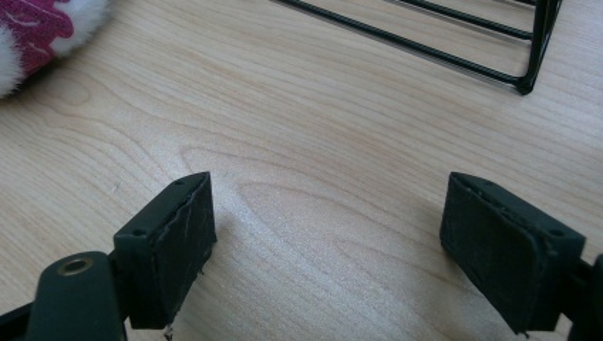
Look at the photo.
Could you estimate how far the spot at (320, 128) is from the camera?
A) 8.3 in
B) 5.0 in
B) 5.0 in
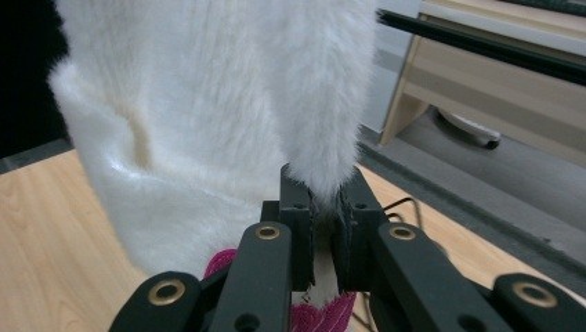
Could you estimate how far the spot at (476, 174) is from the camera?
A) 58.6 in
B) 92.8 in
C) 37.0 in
A) 58.6 in
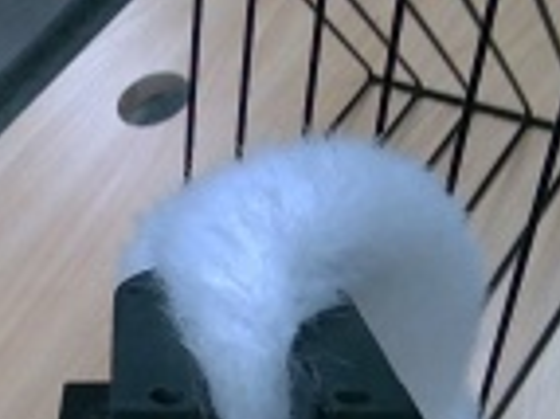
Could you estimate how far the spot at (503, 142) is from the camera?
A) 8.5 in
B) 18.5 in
B) 18.5 in
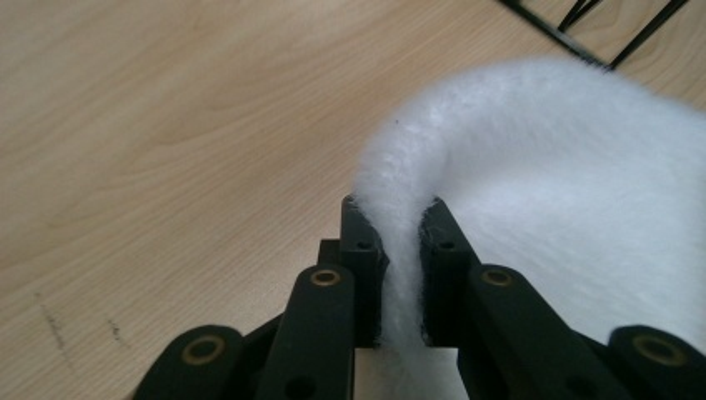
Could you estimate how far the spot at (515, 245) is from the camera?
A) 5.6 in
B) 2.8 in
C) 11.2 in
A) 5.6 in
